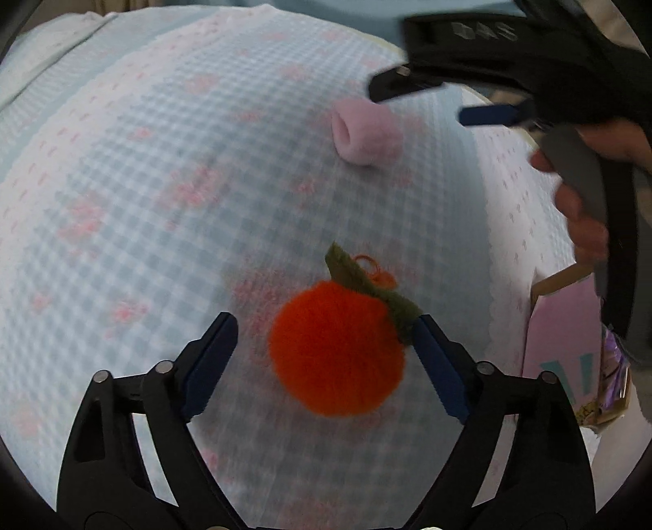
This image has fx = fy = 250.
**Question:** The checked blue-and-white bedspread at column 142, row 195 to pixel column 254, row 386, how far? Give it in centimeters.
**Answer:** 13.4 cm or so.

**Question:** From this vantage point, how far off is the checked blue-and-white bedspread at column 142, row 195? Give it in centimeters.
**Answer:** About 12.9 cm from the camera.

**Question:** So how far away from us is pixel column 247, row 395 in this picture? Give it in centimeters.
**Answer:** I'd say 10.6 cm.

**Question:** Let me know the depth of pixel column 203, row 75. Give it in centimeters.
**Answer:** 18.4 cm or so.

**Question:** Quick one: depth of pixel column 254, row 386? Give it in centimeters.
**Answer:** It's about 10.9 cm away.

